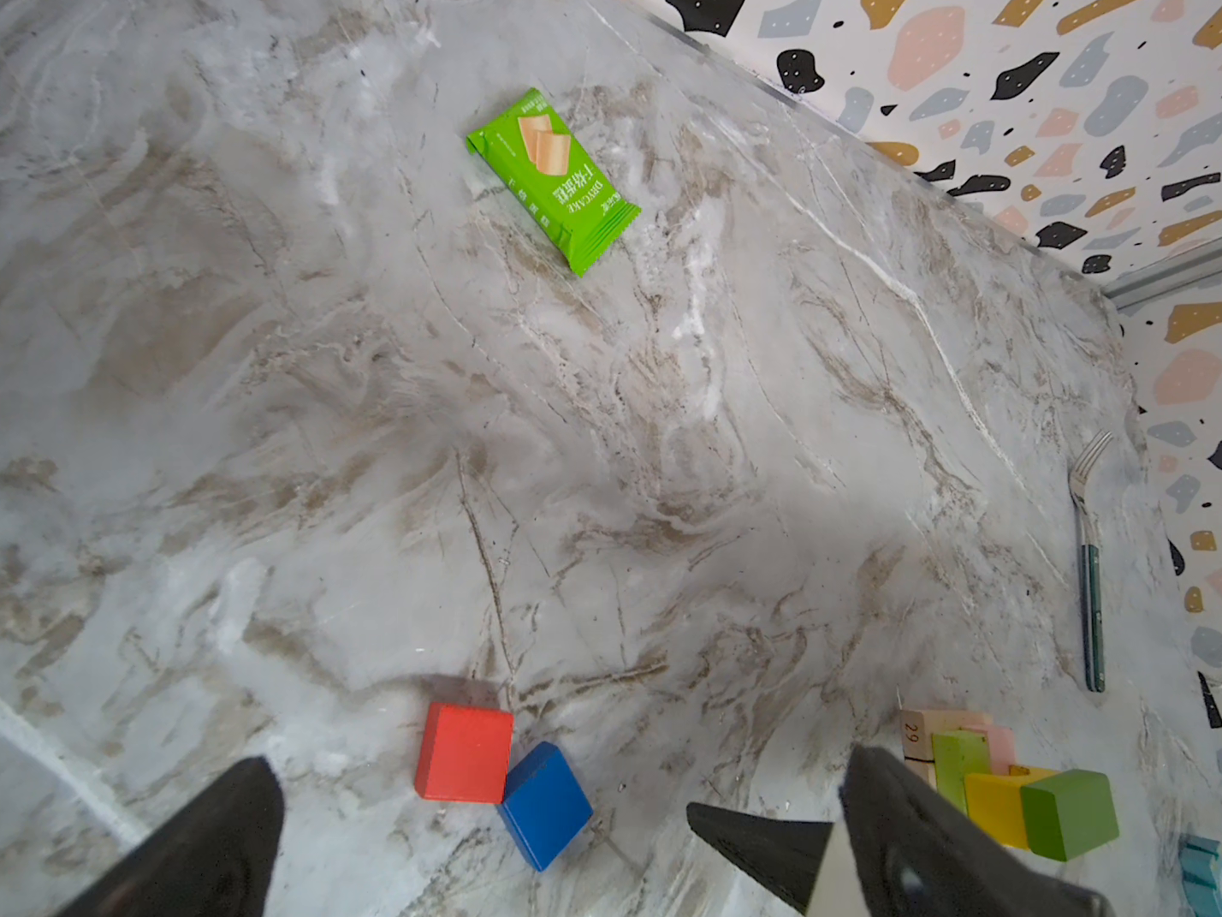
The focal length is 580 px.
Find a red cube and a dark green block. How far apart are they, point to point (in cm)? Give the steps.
Red cube: pixel (470, 733), depth ~ 21.6 cm
Dark green block: pixel (1069, 812), depth ~ 28.9 cm
Difference across the image ~ 29.6 cm
Depth difference = 28.9 - 21.6 = 7.3 cm
Straight-line distance = sqrt(difference across the image**2 + depth difference**2) = sqrt(29.6**2 + 7.3**2) = 30.5 cm
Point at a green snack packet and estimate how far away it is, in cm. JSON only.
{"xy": [527, 145], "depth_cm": 28.7}
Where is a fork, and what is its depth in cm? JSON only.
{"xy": [1103, 441], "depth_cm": 57.3}
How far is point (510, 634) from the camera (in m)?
0.25
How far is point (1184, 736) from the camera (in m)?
0.54
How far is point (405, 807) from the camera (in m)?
0.21
